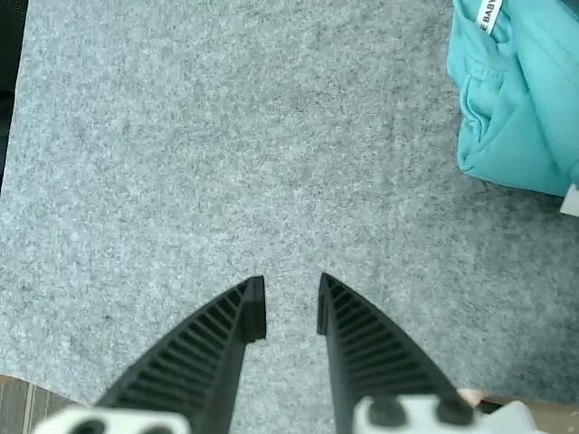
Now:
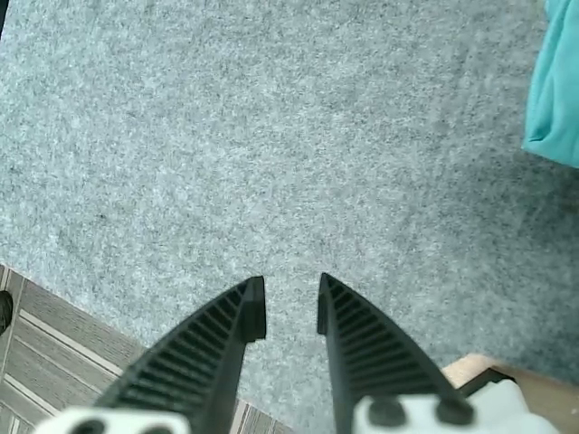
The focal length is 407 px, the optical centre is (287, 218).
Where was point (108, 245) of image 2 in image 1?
[115, 343]
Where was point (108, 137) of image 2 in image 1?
[104, 244]
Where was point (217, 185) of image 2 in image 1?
[205, 270]
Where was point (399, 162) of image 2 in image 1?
[358, 222]
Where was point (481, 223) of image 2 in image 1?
[440, 264]
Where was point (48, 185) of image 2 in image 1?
[56, 297]
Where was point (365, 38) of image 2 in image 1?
[308, 123]
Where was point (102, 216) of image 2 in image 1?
[107, 317]
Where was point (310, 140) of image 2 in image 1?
[279, 216]
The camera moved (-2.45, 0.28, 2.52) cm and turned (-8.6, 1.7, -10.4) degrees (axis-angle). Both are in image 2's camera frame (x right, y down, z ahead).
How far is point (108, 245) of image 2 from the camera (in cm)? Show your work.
Same point in image 1: (115, 343)
Lens distortion: small
With the camera's turn undone = (115, 343) rotated by (8.6, -1.7, 10.4) degrees = (92, 247)
Shift in x = 92 - 108 = -16 px
Pixels from centre = 92 - 287 = -195 px
Depth = (focal length * move right - pixels from centre * move ahead) / shift = (407 * (-2.45) - (-195) * 2.52) / (-16) = (-997.15 - (-491.4)) / (-16) = -505.75 / (-16) = 31.6 cm
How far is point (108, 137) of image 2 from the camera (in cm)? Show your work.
Same point in image 1: (104, 244)
Lens distortion: small
With the camera's turn undone = (104, 244) rotated by (8.6, -1.7, 10.4) degrees = (92, 148)
Shift in x = 92 - 108 = -16 px
Pixels from centre = 92 - 287 = -195 px
Depth = (focal length * move right - pixels from centre * move ahead) / shift = (407 * (-2.45) - (-195) * 2.52) / (-16) = (-997.15 - (-491.4)) / (-16) = -505.75 / (-16) = 31.6 cm
